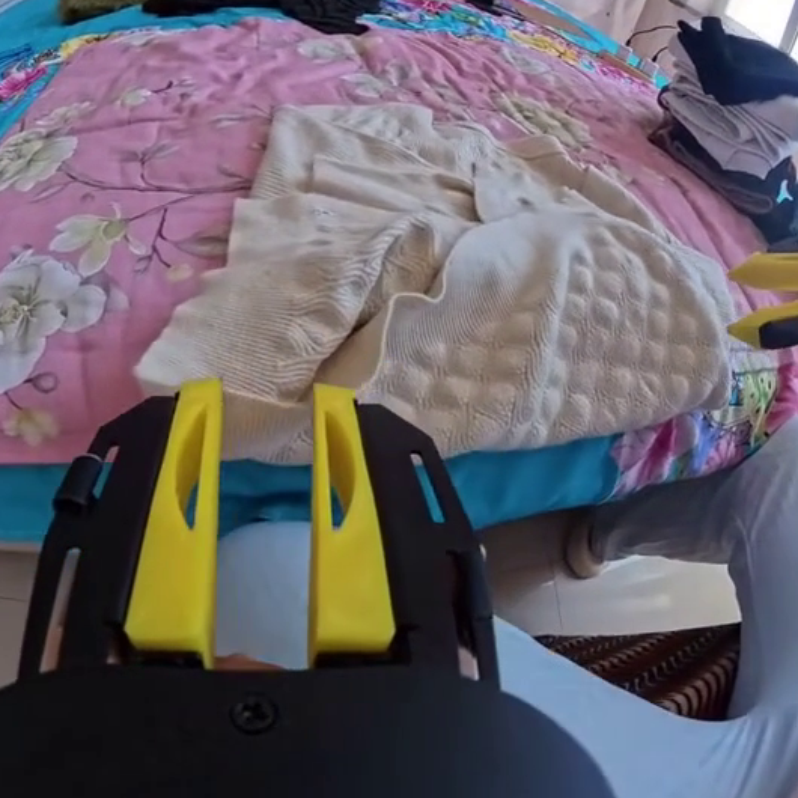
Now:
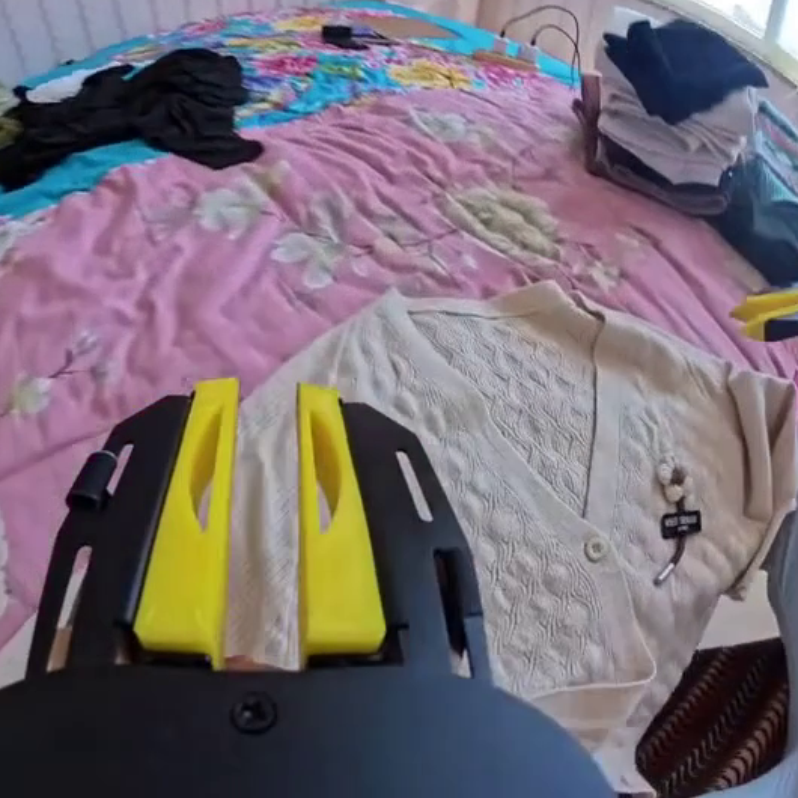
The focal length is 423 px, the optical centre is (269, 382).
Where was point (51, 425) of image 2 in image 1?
[139, 111]
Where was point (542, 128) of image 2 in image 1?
[622, 101]
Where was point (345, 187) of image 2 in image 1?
[419, 63]
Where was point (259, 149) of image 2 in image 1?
[365, 30]
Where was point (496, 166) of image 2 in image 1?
[558, 96]
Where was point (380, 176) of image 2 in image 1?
[452, 67]
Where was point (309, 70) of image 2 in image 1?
[441, 11]
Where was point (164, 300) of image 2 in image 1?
[251, 76]
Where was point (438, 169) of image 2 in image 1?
[504, 80]
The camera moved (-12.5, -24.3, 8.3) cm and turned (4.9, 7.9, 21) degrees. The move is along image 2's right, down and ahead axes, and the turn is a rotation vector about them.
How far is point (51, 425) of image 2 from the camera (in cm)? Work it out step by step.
Match in image 1: (139, 111)
Lens distortion: too large to triangulate
Depth ≈ 35.0 cm
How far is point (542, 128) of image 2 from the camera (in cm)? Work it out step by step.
Match in image 1: (622, 101)
Lens distortion: too large to triangulate
Depth ≈ 61.2 cm
